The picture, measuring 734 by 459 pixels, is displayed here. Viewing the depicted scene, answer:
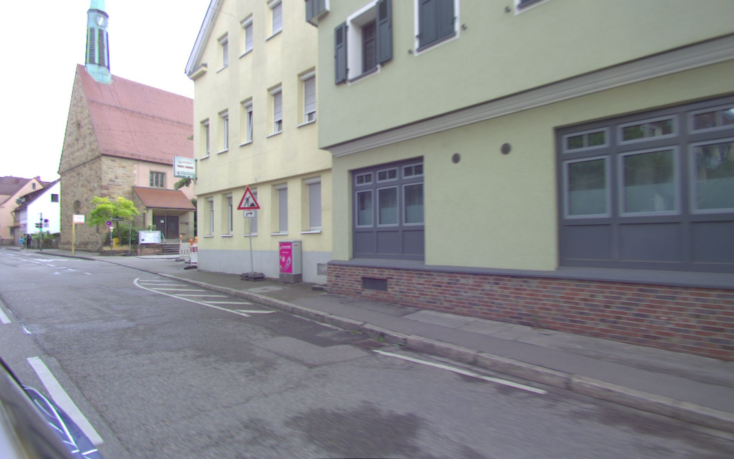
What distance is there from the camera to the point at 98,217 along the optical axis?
3062 centimetres

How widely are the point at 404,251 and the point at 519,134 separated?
121 inches

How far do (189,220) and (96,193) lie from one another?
836cm

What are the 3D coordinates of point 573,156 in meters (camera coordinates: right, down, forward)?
(3.09, -1.02, 5.57)

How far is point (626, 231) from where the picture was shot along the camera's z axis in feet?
16.7

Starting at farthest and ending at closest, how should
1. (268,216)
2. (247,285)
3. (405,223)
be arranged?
(268,216), (247,285), (405,223)

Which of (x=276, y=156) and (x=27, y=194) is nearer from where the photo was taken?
(x=276, y=156)

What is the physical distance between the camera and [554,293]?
553 cm

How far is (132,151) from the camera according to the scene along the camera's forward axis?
38.1m

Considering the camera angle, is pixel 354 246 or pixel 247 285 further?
pixel 247 285

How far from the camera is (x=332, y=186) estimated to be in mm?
10288

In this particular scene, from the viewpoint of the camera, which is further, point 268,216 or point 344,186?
point 268,216

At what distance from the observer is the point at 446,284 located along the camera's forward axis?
268 inches

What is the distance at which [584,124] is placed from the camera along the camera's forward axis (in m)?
5.42

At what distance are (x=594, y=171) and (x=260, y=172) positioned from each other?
9.60 metres

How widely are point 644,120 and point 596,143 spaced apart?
0.79 m

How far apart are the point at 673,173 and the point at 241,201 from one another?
10519 millimetres

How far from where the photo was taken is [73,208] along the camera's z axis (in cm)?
3946

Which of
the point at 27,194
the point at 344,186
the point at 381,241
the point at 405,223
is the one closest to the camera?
the point at 405,223

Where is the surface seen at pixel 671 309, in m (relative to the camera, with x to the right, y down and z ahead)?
(3.70, 0.94, 4.55)

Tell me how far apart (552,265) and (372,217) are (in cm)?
424

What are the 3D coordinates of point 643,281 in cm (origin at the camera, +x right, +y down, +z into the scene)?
(353, 64, 476)

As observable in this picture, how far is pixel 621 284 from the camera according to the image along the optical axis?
494 centimetres
